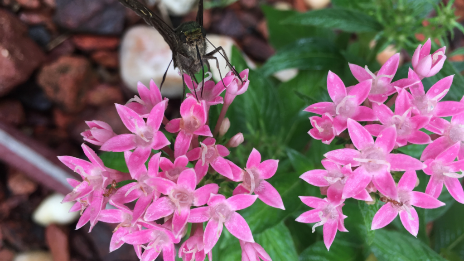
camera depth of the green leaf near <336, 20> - 11.6 cm
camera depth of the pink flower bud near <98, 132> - 8.7 cm
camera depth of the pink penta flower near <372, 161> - 7.7 cm
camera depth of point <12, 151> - 15.2 cm
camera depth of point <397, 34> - 11.5 cm
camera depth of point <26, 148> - 15.3 cm
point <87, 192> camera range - 8.7 cm
